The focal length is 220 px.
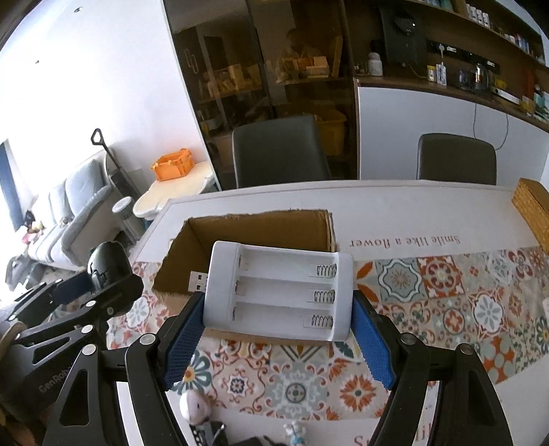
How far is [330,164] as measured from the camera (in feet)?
4.08

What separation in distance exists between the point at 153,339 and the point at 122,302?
0.265 feet

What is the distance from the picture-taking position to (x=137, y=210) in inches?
51.38

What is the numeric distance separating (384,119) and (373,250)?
747mm

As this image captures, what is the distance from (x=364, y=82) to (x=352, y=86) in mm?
114

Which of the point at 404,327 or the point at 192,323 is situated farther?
the point at 404,327

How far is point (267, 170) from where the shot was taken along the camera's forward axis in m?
0.94

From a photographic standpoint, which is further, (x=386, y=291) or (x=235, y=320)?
(x=386, y=291)

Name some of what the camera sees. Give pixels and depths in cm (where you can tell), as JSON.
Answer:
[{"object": "white table", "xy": [419, 211], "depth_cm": 47.7}, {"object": "wicker box", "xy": [539, 215]}, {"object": "white three-slot battery charger", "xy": [278, 294], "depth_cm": 10.8}, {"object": "small figurine", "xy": [296, 434]}, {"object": "black adapter", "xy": [108, 265], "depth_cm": 13.1}]

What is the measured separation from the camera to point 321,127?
1104mm

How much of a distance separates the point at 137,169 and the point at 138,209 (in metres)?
0.71

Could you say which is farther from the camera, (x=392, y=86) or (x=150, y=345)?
(x=392, y=86)

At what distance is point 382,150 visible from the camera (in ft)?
3.12

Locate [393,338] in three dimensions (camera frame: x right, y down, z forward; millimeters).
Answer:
(46, 44, 69)

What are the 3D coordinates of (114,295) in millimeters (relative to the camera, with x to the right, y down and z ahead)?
(-110, 47, 118)

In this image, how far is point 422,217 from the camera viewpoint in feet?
1.51

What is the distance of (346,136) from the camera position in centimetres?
113.0

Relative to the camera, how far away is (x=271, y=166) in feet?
3.05
